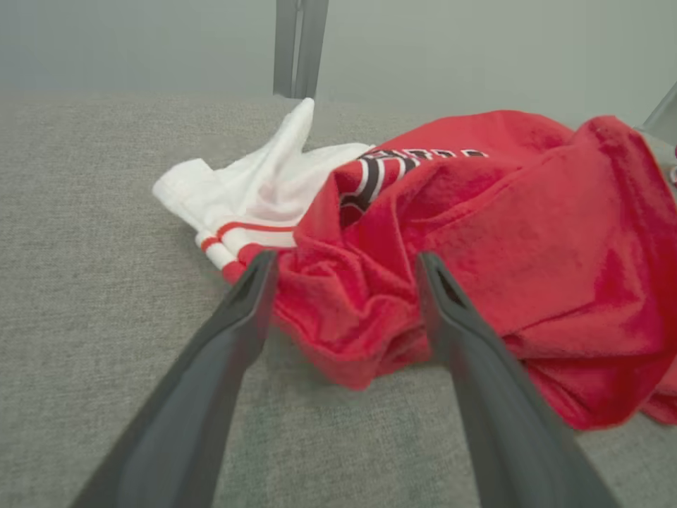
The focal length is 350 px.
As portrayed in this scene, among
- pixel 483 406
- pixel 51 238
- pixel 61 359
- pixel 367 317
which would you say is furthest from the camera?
pixel 51 238

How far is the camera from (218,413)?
6.9cm

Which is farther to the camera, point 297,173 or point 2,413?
point 297,173

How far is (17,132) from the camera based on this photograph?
0.207m

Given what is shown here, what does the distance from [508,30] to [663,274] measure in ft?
2.209

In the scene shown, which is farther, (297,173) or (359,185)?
(297,173)

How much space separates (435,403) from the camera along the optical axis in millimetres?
141

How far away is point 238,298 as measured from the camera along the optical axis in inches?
3.40

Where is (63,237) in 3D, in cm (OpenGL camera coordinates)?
(-13.0, 0.8, -15.9)

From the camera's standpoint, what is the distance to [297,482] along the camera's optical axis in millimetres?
116

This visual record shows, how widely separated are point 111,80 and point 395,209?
2.027ft

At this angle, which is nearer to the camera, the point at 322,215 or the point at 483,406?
the point at 483,406

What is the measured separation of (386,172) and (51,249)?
6.07 inches

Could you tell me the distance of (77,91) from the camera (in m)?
0.260

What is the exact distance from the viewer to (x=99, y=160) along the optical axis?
20.0cm

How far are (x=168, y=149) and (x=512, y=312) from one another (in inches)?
8.56

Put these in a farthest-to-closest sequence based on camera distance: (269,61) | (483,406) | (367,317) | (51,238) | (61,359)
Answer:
(269,61) > (51,238) > (61,359) > (367,317) > (483,406)

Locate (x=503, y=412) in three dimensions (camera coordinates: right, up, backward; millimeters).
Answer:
(30, -29, -63)

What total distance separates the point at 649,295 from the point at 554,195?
0.062 m

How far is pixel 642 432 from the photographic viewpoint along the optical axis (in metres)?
0.153

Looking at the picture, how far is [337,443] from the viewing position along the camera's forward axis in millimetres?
126

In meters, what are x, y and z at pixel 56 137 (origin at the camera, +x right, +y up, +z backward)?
(-0.180, 0.075, -0.210)

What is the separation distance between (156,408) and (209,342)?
0.053 feet
